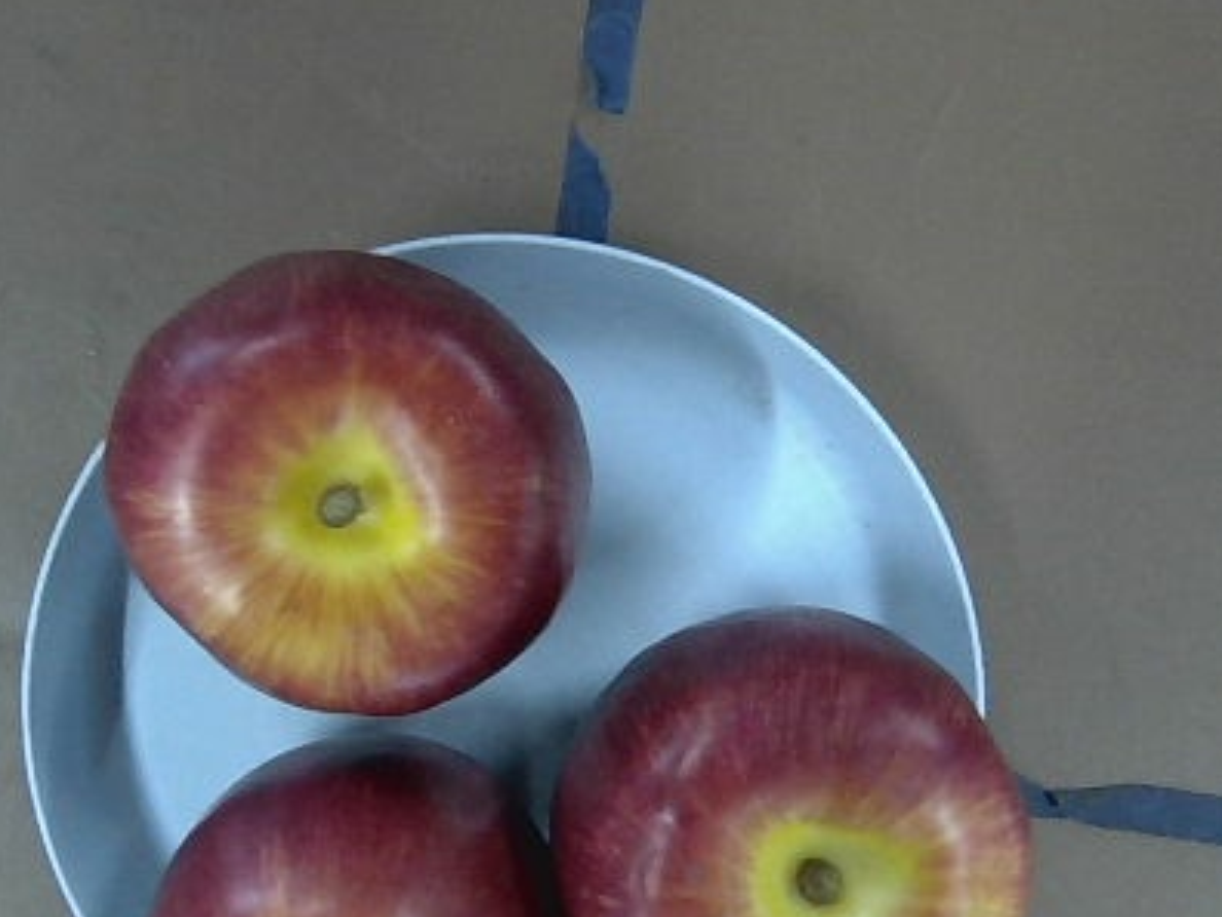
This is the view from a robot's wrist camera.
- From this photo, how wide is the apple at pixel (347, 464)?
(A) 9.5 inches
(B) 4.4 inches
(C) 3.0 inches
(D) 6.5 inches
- (C)
